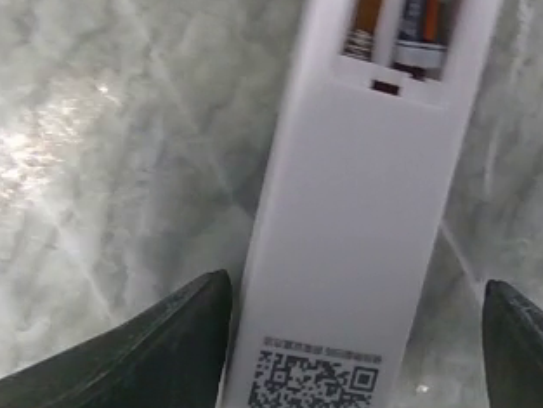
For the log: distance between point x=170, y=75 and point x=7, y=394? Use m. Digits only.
0.079
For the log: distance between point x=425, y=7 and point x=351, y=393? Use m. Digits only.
0.079
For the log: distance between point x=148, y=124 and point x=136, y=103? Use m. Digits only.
0.005
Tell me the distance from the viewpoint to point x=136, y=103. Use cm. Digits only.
14.8
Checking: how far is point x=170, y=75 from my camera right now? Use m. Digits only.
0.147
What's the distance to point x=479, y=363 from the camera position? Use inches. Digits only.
6.5
